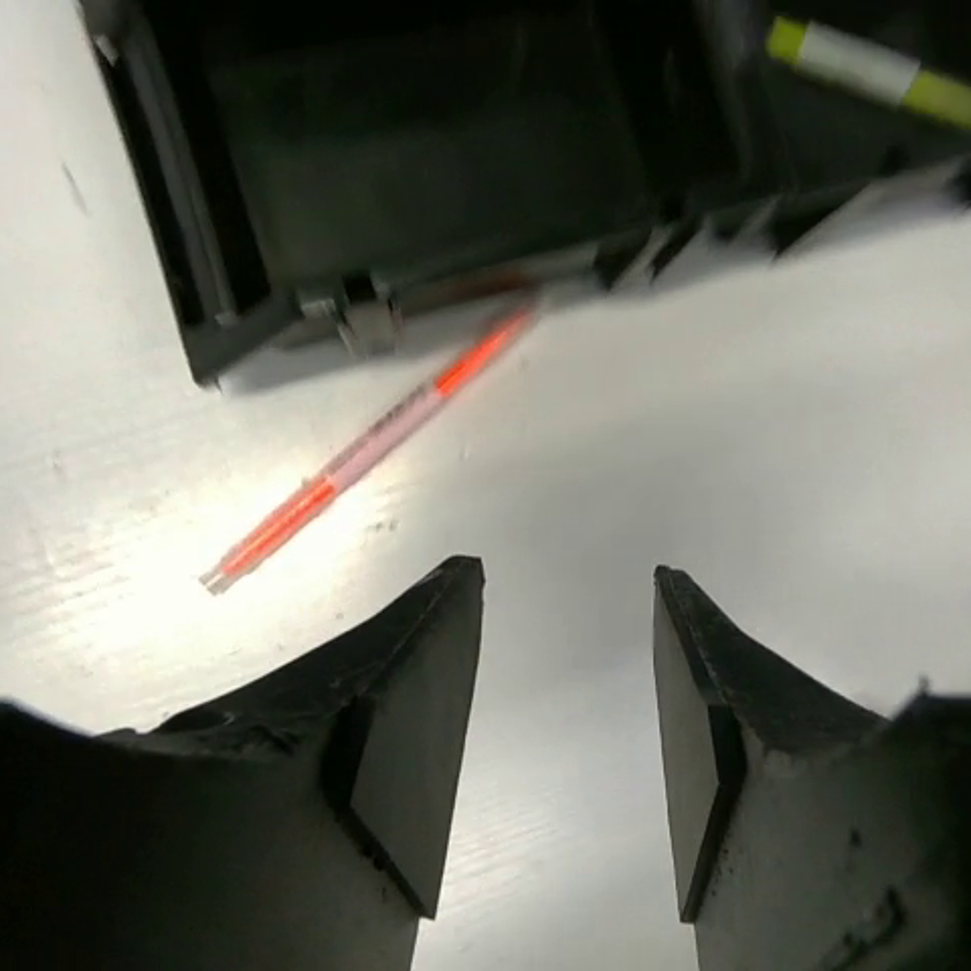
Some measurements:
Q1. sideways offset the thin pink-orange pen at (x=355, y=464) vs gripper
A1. left by 7.8 centimeters

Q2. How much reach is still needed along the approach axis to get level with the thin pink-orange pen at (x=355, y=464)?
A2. 10.1 centimeters

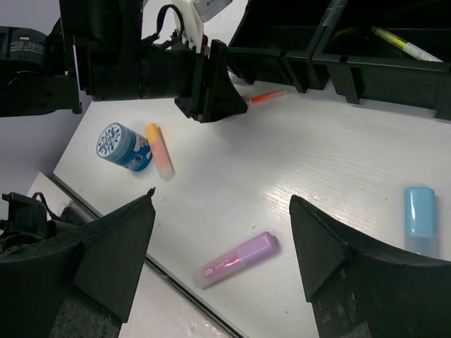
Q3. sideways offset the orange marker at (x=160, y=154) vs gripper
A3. left by 11.4 centimeters

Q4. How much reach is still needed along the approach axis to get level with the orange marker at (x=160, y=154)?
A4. 22.9 centimeters

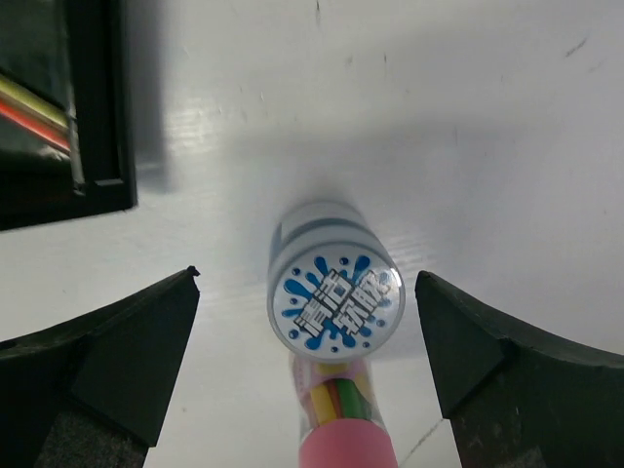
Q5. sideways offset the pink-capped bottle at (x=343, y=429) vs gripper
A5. right by 1.6 centimeters

